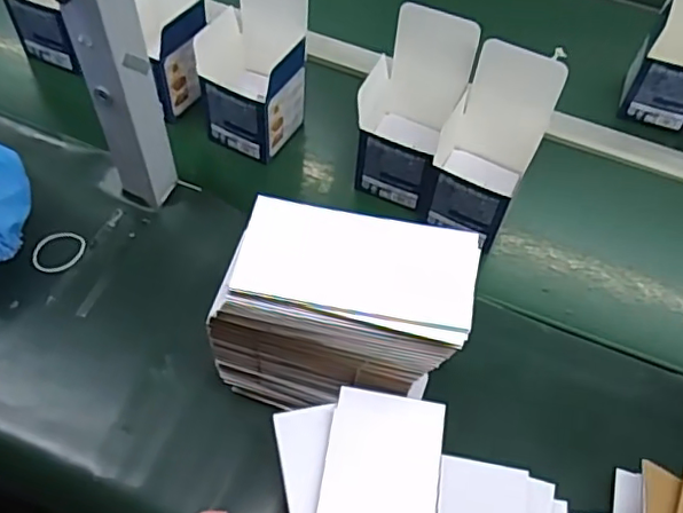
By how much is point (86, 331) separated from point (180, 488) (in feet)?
0.543

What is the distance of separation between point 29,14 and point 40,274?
0.309 meters

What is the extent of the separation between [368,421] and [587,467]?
20.4 centimetres

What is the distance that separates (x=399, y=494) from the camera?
0.443 m

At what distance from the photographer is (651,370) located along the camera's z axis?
569mm

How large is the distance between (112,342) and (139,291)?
0.177 ft

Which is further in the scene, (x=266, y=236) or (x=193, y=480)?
(x=193, y=480)

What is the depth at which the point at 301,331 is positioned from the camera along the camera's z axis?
44.9cm

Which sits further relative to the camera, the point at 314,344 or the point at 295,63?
the point at 295,63

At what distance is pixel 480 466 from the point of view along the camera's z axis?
0.523 meters

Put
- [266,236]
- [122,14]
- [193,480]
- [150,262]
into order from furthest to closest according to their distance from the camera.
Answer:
1. [150,262]
2. [193,480]
3. [122,14]
4. [266,236]

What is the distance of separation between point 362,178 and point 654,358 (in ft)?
1.081

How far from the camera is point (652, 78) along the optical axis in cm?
71.7

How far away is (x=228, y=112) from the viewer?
67.9 cm

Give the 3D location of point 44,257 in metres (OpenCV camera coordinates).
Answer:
(-0.284, 0.001, 0.628)

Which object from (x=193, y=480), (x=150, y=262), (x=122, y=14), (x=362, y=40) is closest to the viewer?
(x=122, y=14)

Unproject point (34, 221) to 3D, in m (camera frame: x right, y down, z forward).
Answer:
(-0.303, -0.035, 0.651)

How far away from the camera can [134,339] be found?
59.4cm

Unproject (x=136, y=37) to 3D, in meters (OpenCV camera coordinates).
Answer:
(-0.163, -0.175, 0.526)

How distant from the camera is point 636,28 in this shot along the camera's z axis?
0.756 m

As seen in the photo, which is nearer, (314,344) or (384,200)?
(314,344)

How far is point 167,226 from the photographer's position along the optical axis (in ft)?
2.170

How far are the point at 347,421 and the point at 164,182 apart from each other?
0.331 meters
